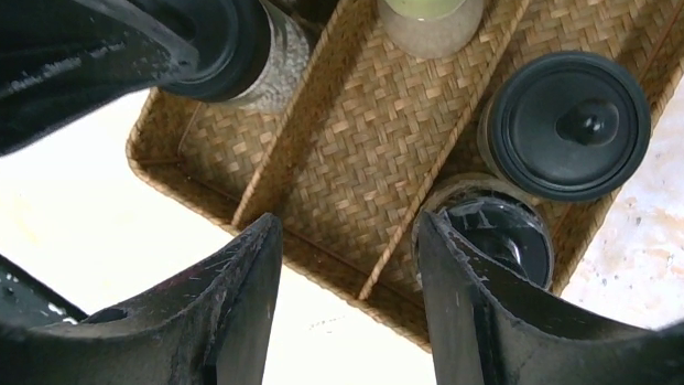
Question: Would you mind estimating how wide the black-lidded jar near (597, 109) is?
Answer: 6.2 cm

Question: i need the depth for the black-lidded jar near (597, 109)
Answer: 15.3 cm

